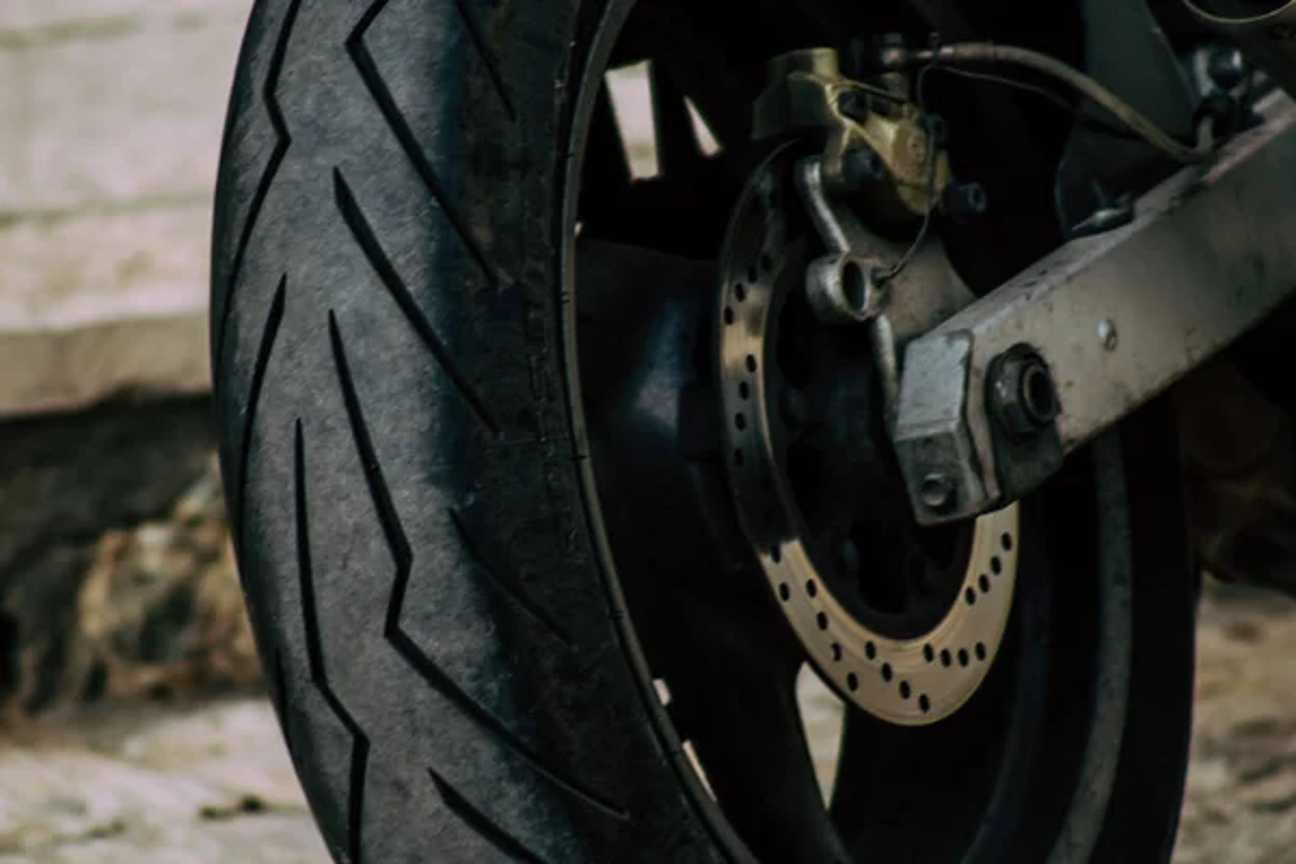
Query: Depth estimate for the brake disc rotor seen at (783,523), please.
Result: roughly 128.7 centimeters
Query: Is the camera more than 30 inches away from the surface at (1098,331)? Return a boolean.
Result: true
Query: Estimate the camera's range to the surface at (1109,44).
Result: roughly 143.4 centimeters
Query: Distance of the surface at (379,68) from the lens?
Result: roughly 118.4 centimeters
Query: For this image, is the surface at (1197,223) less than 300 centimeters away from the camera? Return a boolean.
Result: true
